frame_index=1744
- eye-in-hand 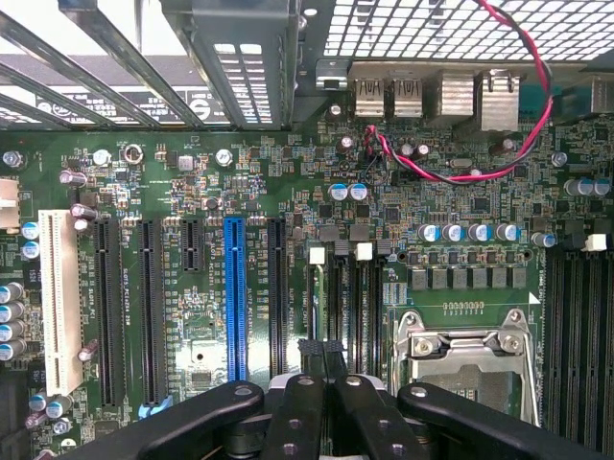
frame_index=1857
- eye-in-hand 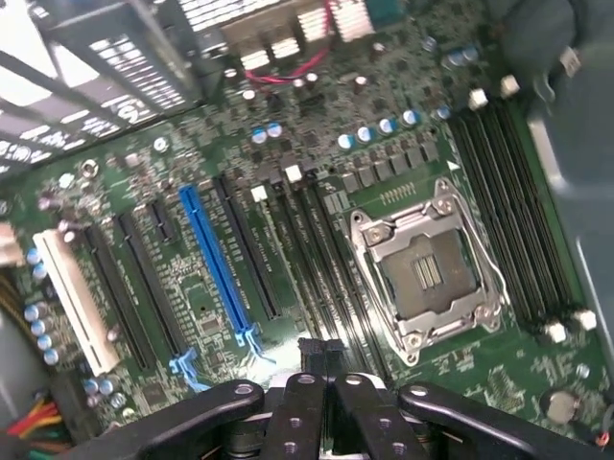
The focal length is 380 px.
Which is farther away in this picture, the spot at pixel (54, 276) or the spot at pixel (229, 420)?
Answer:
The spot at pixel (54, 276).
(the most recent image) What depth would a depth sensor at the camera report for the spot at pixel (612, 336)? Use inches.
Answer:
9.3 inches.
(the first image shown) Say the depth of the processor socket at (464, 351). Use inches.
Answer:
7.5 inches.
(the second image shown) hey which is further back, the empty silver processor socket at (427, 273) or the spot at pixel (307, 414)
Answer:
The empty silver processor socket at (427, 273).
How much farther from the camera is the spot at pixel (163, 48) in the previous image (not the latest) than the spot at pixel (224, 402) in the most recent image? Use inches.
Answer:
3.7 inches.
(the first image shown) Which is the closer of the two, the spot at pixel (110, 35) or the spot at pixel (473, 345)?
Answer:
The spot at pixel (110, 35).
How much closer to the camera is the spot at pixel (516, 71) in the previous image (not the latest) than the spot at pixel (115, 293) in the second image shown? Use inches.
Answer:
2.2 inches.
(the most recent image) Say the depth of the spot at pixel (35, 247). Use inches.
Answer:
8.8 inches.
